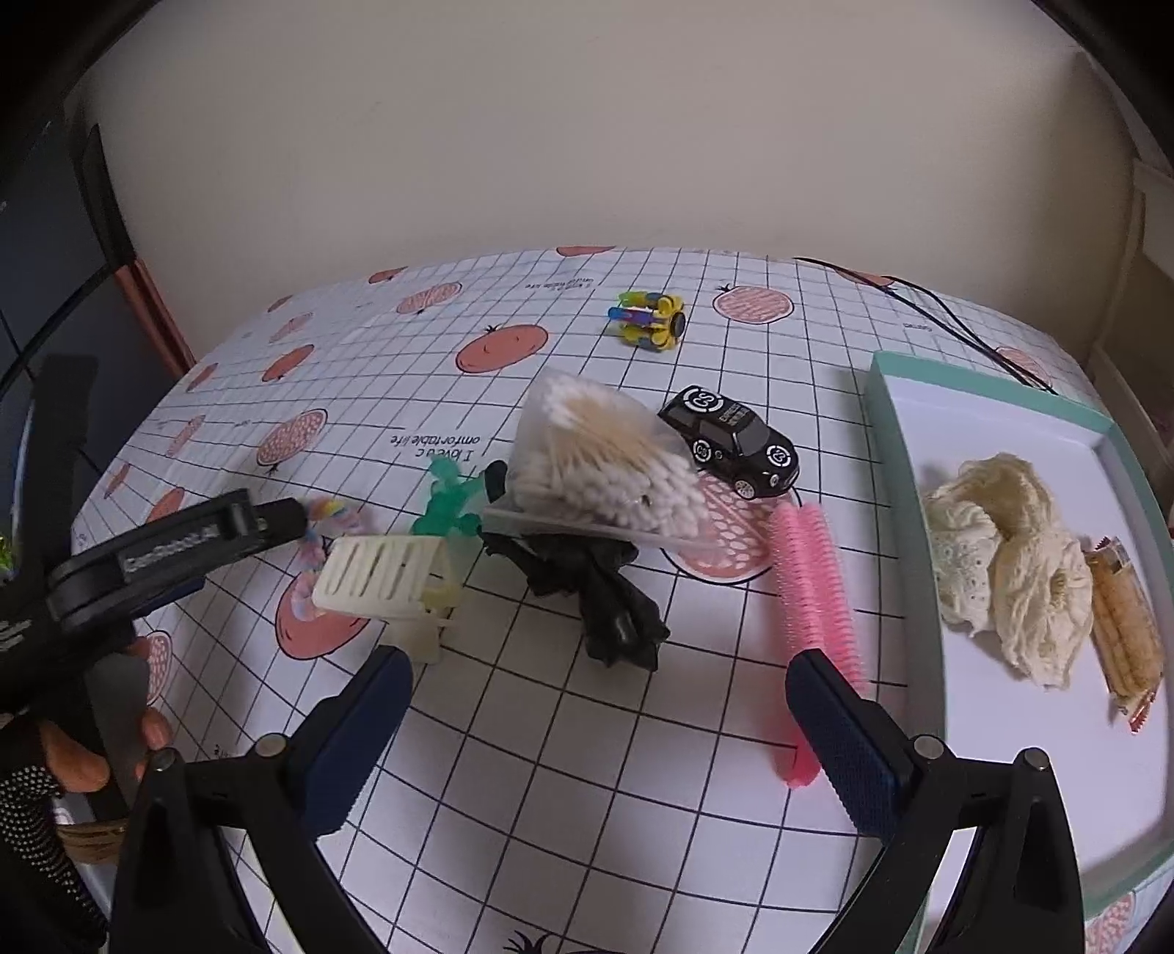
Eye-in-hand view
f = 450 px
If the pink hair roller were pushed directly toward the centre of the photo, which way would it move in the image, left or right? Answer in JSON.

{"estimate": "left"}

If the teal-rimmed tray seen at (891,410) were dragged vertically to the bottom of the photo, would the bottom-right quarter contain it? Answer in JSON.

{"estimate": "yes"}

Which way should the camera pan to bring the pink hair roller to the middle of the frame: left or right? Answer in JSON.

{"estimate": "right"}

